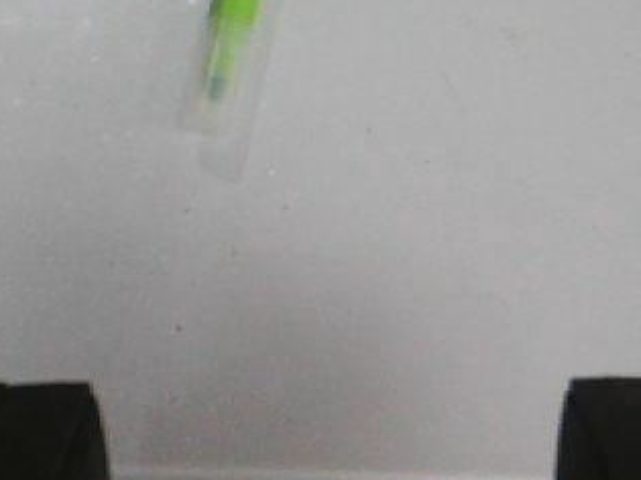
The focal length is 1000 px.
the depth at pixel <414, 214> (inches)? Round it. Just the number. 13
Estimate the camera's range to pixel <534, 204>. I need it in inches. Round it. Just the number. 13
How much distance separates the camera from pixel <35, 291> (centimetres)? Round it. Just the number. 31
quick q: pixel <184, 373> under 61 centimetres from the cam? Yes.
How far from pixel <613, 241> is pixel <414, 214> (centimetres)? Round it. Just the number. 6
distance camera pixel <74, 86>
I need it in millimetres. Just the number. 325
